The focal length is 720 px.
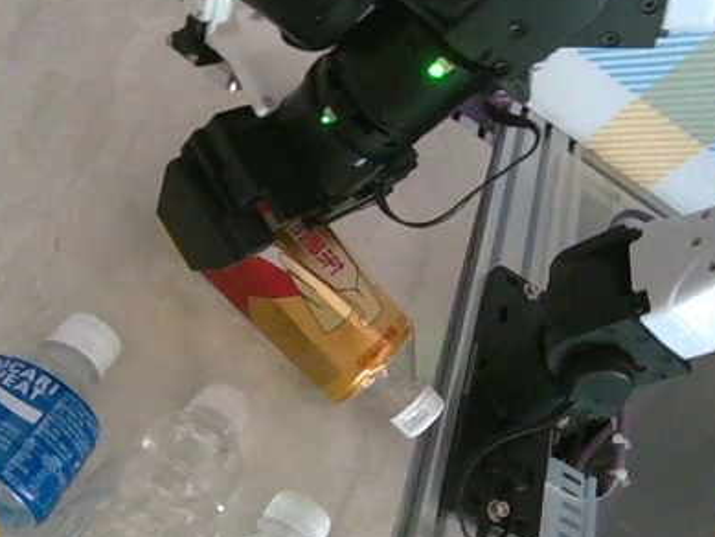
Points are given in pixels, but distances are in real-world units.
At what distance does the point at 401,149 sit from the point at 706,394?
1.465 feet

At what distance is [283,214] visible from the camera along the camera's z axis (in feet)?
1.090

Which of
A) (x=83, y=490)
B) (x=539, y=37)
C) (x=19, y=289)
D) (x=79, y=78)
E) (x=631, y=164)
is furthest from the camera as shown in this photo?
(x=631, y=164)

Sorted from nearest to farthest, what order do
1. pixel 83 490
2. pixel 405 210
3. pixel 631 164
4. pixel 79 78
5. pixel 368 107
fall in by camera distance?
pixel 368 107 < pixel 83 490 < pixel 79 78 < pixel 405 210 < pixel 631 164

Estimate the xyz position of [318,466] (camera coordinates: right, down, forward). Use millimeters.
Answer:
(-22, 113, 414)

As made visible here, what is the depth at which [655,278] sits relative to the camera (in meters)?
0.377

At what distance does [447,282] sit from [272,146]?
0.236 m

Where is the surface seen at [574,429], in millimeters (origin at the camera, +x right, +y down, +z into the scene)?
(158, 117, 529)

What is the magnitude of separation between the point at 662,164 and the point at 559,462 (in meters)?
0.357

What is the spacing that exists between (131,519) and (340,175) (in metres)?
0.194

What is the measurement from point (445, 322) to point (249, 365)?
6.32 inches

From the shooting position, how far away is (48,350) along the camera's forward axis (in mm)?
325

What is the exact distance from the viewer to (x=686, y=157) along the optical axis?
2.307ft

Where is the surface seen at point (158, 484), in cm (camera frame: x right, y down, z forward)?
(-10.0, 10.9, 36.5)

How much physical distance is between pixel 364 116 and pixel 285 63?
0.066 m

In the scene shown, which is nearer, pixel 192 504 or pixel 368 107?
pixel 368 107

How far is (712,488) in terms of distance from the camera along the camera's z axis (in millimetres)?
572

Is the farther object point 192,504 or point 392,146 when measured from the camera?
point 192,504

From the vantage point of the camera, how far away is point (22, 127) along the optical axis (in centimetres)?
42.0

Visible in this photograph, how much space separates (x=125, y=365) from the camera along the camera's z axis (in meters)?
0.385

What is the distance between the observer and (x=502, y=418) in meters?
0.475

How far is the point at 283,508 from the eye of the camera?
0.352 m

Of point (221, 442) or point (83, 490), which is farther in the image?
point (221, 442)
